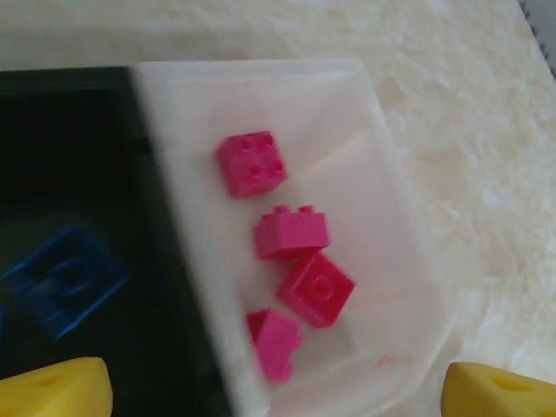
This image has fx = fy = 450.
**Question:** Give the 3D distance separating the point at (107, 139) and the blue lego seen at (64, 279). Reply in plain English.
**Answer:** Somewhere around 6.5 cm.

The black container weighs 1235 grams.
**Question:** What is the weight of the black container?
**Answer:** 1235 grams

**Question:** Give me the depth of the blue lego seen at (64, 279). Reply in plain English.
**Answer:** I'd say 19.4 cm.

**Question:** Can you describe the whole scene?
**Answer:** A pale translucent container holding four pinkish-red toy bricks sits beside a black container with a blue brick in it. They rest on a cream, mottled surface. Two yellow gripper tips show at the bottom corners.

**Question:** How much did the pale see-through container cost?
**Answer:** Can't tell from the photo

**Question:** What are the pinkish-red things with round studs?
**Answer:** Toy building bricks

